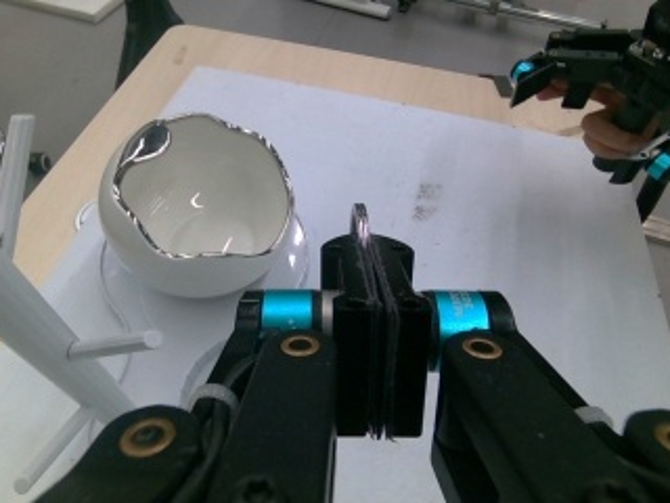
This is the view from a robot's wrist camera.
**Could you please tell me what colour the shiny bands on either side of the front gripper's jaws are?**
The bands are bright blue.

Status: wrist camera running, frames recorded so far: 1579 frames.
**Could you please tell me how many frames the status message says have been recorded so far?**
The status message says 1579 frames have been recorded.

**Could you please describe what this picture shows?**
A black gripper with bright blue bands is held over a table with a white covering, near a rounded white bowl with a wavy silver rim and a white rack with pegs, while a hand holds another black device at the upper right.

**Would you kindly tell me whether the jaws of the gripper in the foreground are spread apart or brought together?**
The jaws are brought together.

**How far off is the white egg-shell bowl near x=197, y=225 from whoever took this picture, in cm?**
Around 35.9 centimeters

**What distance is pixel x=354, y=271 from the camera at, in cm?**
Around 9.7 centimeters

